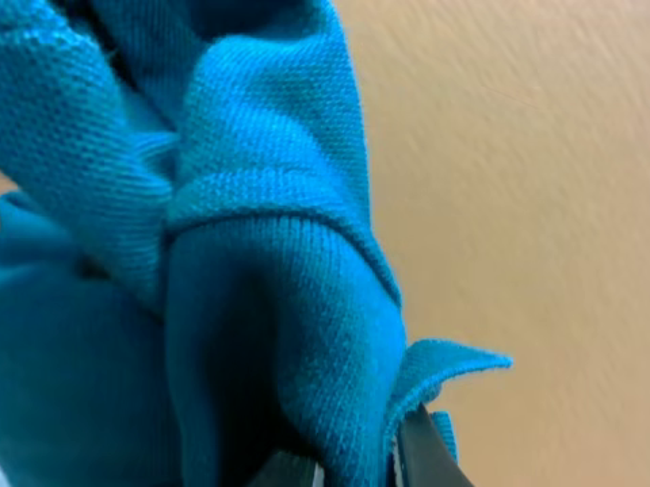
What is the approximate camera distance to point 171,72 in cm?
10.6

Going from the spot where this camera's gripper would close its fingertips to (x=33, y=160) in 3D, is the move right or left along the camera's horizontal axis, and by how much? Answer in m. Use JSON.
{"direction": "left", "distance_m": 0.061}

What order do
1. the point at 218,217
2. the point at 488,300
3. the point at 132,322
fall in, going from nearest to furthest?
the point at 218,217
the point at 132,322
the point at 488,300

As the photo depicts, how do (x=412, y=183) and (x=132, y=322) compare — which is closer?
(x=132, y=322)

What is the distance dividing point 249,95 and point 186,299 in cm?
4.2

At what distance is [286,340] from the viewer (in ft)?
0.26

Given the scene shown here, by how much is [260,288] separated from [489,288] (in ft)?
0.69

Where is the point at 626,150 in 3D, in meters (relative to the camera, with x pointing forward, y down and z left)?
(0.233, -0.053, -0.171)

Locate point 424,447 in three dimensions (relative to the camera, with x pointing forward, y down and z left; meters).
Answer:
(0.063, 0.030, -0.015)

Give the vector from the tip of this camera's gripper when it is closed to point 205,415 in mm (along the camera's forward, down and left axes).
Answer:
(-9, -1, 30)

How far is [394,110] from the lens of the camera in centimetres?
23.6

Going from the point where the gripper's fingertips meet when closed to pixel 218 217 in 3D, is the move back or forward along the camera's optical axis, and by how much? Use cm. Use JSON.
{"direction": "back", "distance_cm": 1.8}

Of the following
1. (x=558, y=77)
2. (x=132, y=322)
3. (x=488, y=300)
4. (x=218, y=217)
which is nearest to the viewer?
(x=218, y=217)

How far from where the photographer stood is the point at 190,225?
0.08 m

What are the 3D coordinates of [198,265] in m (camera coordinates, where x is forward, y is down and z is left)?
(0.080, 0.004, 0.022)

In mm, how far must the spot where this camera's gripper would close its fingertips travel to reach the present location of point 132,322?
55

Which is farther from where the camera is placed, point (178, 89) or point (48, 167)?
point (178, 89)

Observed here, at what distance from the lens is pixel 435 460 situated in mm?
59

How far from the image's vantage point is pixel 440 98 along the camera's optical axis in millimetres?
233

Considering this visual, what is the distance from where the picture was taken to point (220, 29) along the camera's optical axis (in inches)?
4.08

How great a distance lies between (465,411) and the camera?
0.28 m

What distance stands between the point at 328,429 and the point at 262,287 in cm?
2.7

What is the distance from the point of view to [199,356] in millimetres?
85

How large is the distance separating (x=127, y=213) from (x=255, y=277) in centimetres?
2.9

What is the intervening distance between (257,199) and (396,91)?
0.18 metres

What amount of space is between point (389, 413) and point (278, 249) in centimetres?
3.5
